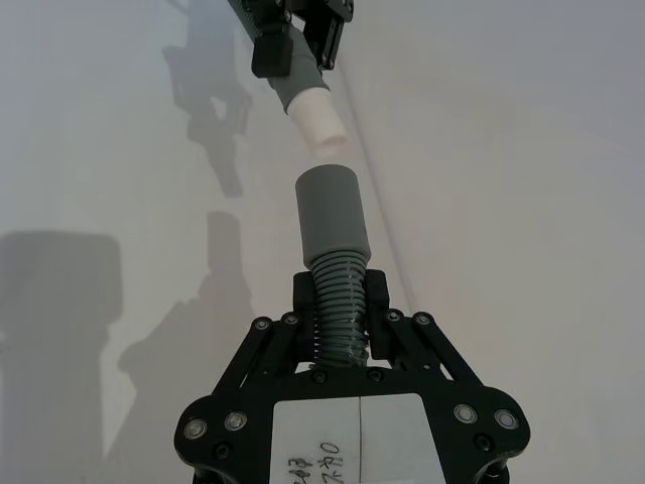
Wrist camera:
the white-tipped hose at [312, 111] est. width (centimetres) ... 2.0
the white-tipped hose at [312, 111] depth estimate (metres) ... 0.187
